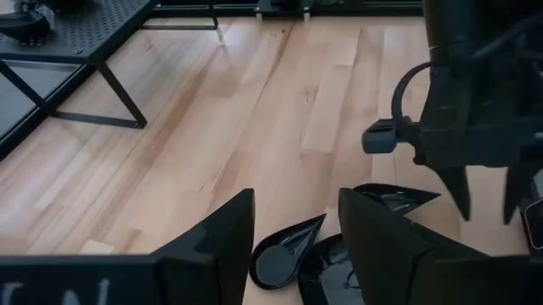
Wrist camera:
What's the range from the camera to the teardrop near (288, 251), in mm?
Answer:
284
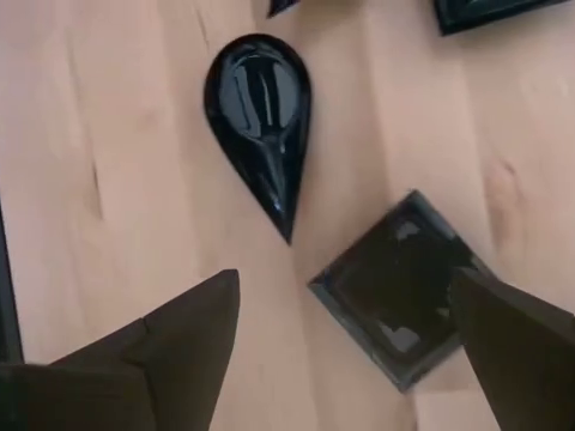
What's the range from the camera to the point at (525, 328), in mm?
Answer:
72
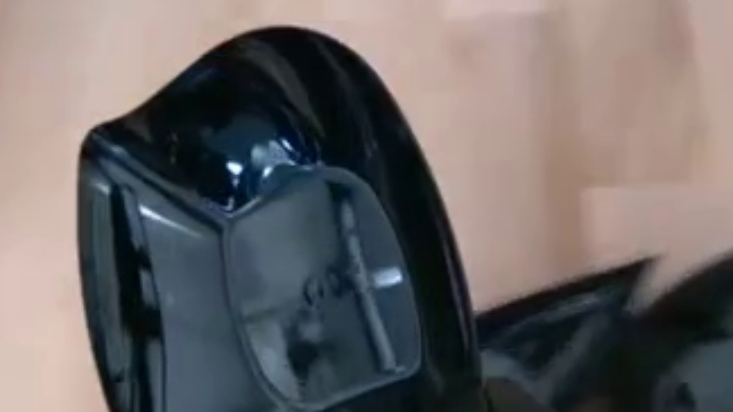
What's the range from the camera to the mini plate near (265, 284), in mm?
Answer:
137
